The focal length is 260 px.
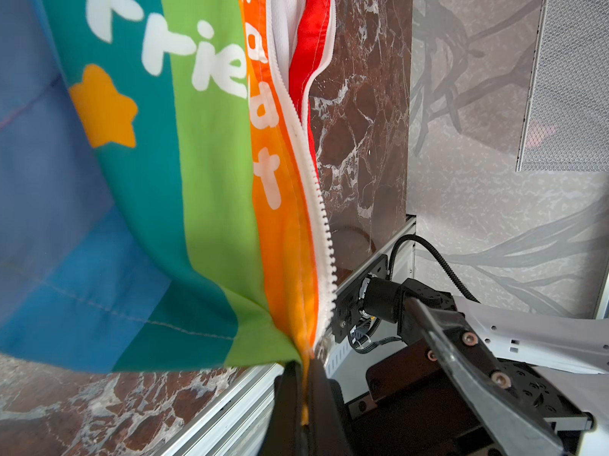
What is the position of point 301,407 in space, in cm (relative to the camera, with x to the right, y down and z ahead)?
(-0.1, 4.8, 7.4)

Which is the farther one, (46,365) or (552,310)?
(552,310)

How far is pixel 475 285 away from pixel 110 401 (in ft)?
2.41

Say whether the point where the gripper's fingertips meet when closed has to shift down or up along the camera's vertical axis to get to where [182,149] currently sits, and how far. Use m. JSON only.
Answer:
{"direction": "up", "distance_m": 0.085}

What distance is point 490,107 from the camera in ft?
1.73

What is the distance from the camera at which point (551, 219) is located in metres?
0.52

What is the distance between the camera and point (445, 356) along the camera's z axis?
95 millimetres

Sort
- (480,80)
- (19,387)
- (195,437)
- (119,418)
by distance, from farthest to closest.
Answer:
(480,80), (195,437), (119,418), (19,387)

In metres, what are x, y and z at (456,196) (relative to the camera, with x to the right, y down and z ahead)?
(0.365, -0.071, 0.613)

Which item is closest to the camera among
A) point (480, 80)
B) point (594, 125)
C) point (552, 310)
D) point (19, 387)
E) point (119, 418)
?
point (19, 387)

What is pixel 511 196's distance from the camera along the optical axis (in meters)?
0.55

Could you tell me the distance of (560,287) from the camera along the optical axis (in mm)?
544

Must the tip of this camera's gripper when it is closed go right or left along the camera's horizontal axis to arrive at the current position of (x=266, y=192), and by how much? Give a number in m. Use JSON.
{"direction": "left", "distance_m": 0.018}

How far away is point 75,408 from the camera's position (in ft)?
0.52

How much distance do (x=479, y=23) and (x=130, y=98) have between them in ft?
2.17

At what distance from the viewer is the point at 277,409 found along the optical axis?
0.07m

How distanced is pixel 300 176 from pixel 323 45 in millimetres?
165

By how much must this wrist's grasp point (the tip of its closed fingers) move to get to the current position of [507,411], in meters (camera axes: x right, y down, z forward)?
(0.079, 0.016, 0.005)

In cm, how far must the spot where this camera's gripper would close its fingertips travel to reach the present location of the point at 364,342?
44.9

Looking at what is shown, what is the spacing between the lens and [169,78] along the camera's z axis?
115 mm

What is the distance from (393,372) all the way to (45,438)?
20.9cm

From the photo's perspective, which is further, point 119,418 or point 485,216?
point 485,216

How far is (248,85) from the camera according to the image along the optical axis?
0.13 meters

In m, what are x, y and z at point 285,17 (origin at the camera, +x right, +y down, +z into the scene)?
(-0.015, -0.155, 0.201)

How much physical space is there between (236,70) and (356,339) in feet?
1.46

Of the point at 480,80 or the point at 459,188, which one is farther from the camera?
the point at 459,188

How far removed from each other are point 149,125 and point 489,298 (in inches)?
30.32
